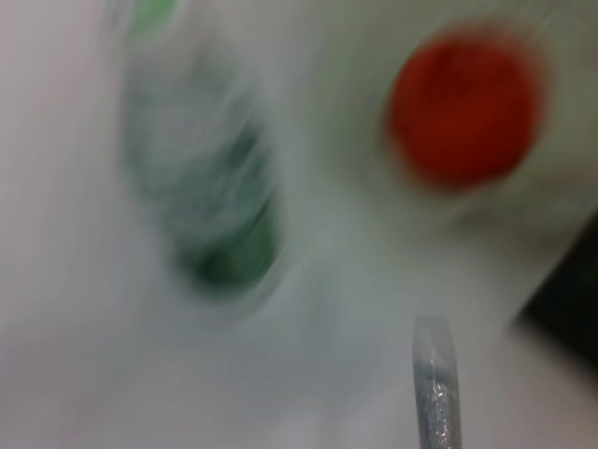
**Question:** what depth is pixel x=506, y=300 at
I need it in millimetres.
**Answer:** 324 mm

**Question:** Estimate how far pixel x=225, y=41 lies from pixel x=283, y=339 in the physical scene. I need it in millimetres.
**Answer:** 237 mm

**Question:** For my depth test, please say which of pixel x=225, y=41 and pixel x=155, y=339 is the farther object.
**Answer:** pixel x=225, y=41

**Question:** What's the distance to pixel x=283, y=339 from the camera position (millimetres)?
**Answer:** 321 mm

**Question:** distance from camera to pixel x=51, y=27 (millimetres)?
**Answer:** 450 mm

